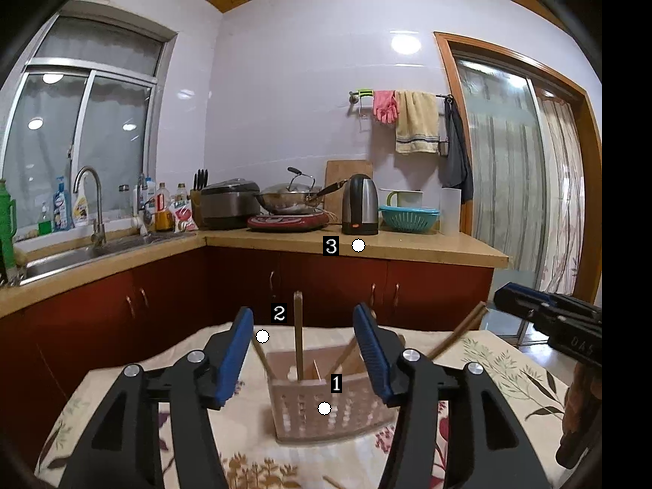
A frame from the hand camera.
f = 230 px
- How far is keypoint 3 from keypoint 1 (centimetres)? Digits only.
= 53
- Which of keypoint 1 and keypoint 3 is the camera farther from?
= keypoint 3
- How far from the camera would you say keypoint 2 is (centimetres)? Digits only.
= 57
